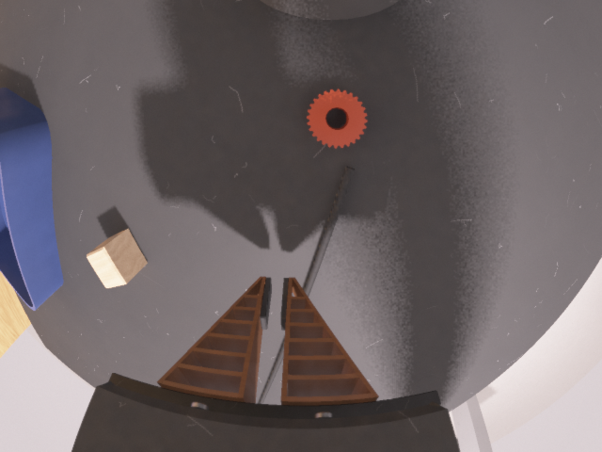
spatial distance pixel (495, 307) to the cube at (117, 259) - 25.6 centimeters.
estimated depth of the gear at (345, 104) - 8.8 centimeters.
range to the cube at (117, 259) - 12.4 centimeters.
range to pixel (495, 307) - 13.6 centimeters.
3D dist the gear at (345, 104) to pixel (259, 259) - 9.1 centimeters.
pixel (259, 259) z-depth - 13.7 centimeters.
pixel (172, 172) depth value - 12.0 centimeters.
